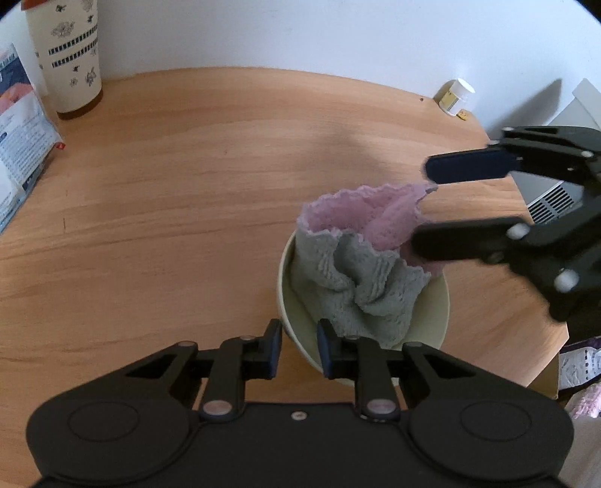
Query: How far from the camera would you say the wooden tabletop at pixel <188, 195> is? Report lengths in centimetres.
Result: 21.0
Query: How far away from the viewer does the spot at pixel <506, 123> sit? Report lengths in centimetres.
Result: 47.2
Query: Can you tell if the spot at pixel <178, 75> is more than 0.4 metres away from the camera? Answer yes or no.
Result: No
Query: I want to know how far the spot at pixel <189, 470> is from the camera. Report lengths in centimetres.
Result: 3.8
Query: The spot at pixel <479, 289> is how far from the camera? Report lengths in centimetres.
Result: 26.4
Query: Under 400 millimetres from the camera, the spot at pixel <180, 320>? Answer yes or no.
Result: Yes
